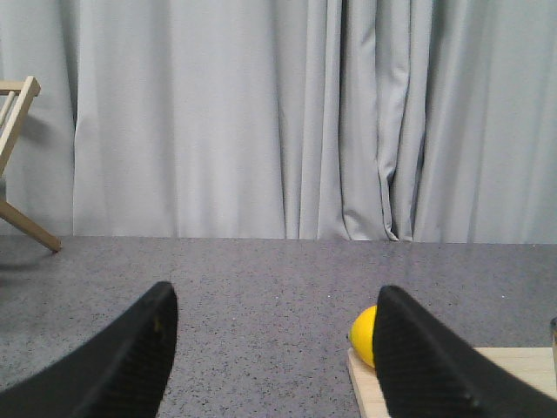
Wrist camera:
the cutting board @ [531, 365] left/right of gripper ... right
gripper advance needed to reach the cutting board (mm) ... 255
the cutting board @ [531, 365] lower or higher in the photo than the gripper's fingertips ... lower
